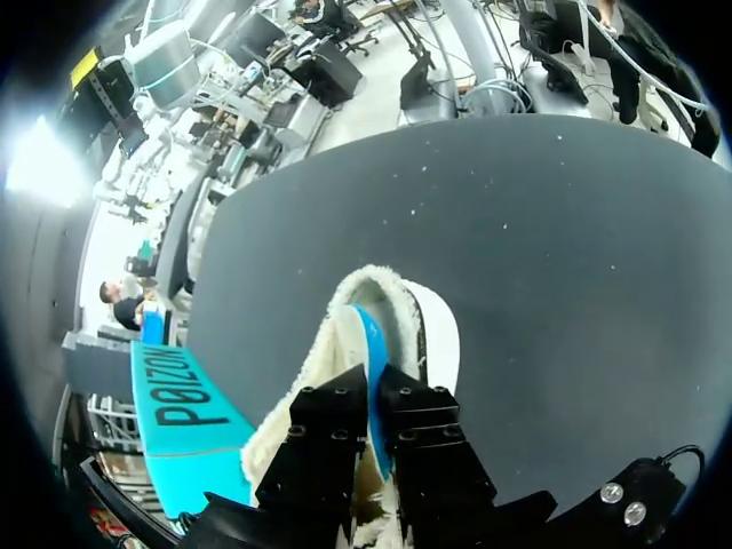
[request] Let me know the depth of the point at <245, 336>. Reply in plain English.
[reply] The point at <245, 336> lies at roughly 28.5cm from the camera.
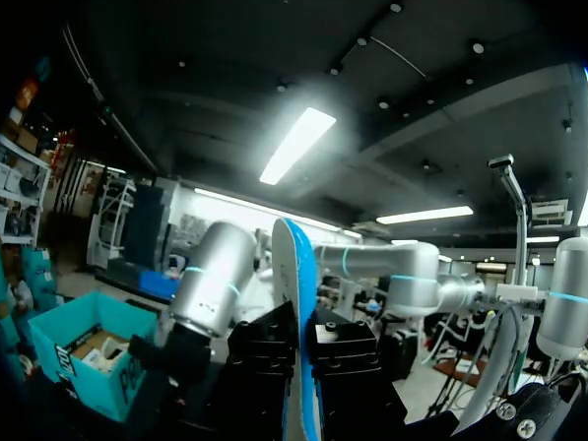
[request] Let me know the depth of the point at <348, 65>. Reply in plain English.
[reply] The point at <348, 65> lies at roughly 156.1cm from the camera.
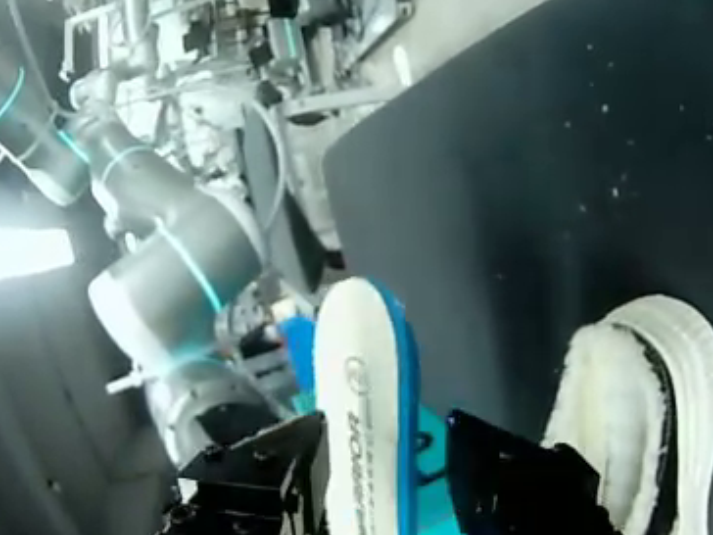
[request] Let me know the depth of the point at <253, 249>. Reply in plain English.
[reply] The point at <253, 249> lies at roughly 37.1cm from the camera.
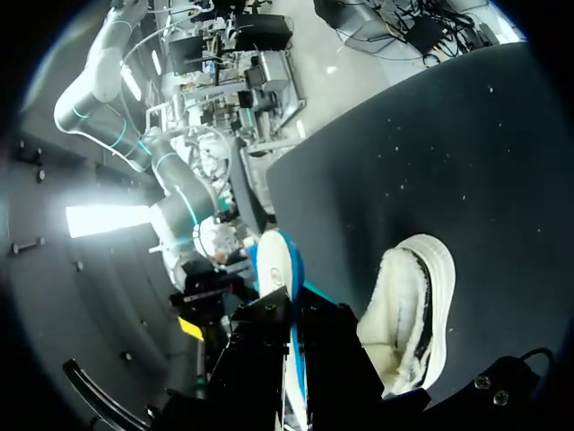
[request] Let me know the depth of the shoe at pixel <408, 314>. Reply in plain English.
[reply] The shoe at pixel <408, 314> lies at roughly 15.4cm from the camera.
